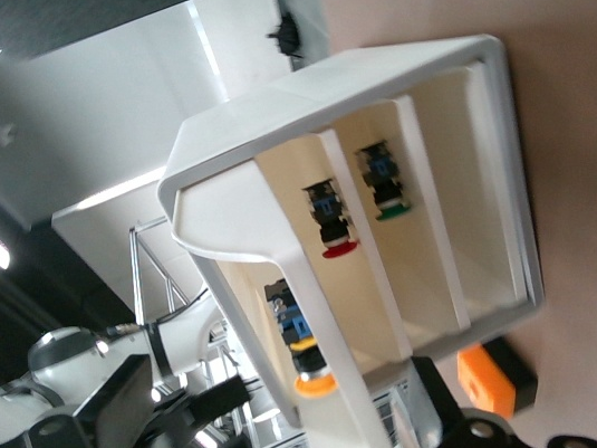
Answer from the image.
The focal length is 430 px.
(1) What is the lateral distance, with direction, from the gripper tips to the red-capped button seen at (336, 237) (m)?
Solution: Right by 0.040 m
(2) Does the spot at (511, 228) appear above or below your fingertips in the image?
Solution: Above
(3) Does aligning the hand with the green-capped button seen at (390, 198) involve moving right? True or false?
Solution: True
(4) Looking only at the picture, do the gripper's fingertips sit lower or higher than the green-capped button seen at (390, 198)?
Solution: Lower
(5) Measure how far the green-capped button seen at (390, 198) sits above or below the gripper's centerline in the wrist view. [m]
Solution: Up by 0.055 m
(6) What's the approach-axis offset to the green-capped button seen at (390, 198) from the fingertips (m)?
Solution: 0.287 m
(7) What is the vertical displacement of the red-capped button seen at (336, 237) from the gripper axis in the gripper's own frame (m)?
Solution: Up by 0.016 m
